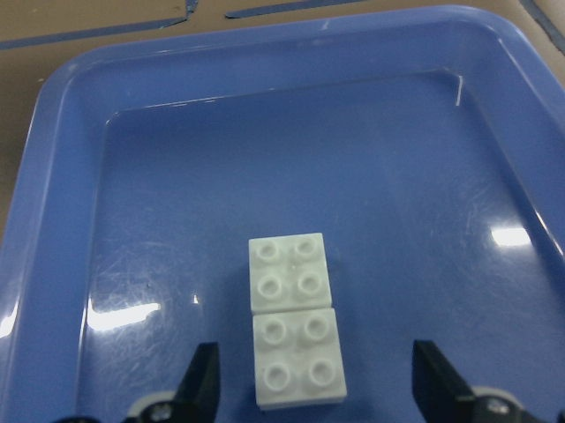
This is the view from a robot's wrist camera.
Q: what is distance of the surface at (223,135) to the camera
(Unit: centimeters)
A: 23.6cm or so.
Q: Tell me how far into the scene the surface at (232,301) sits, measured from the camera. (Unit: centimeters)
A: The depth is 18.4cm.
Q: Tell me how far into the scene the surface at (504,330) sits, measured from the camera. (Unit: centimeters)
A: I'd say 17.2cm.
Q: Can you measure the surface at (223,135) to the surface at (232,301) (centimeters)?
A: Somewhere around 10.0cm.
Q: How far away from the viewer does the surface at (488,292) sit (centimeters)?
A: 18.1cm from the camera.
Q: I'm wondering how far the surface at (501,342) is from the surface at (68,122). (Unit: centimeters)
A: roughly 23.1cm
